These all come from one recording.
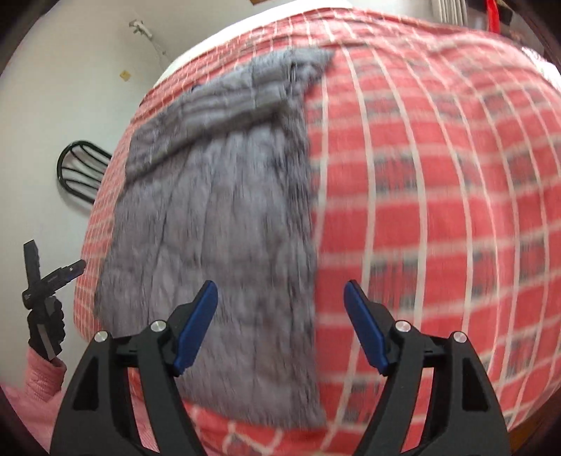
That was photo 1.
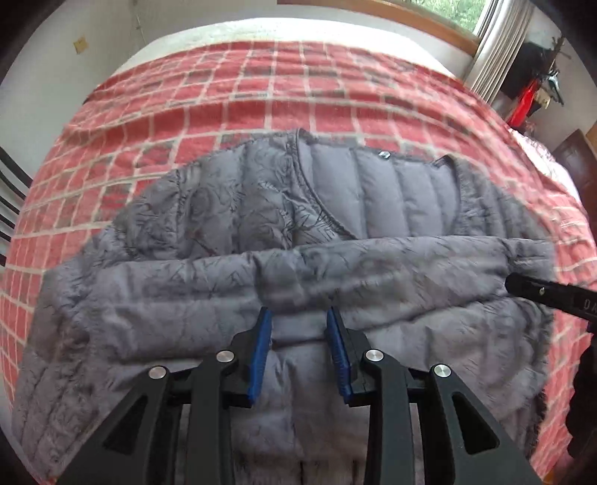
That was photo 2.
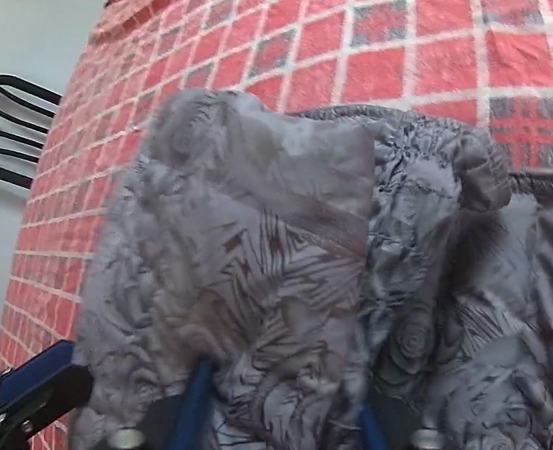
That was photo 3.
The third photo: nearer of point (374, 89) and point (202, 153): Point (202, 153).
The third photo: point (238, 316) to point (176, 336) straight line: 2.7 cm.
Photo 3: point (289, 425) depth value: 9.6 cm.
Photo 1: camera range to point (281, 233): 18.7 cm.
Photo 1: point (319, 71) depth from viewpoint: 25.6 cm.
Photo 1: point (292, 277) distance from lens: 17.2 cm.
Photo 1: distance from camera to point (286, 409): 13.0 cm.
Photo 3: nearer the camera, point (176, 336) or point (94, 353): Point (176, 336).
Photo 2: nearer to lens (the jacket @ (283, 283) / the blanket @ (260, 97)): The jacket.
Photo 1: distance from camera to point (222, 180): 23.6 cm.
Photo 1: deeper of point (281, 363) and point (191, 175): Point (191, 175).
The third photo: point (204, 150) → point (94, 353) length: 10.3 cm.
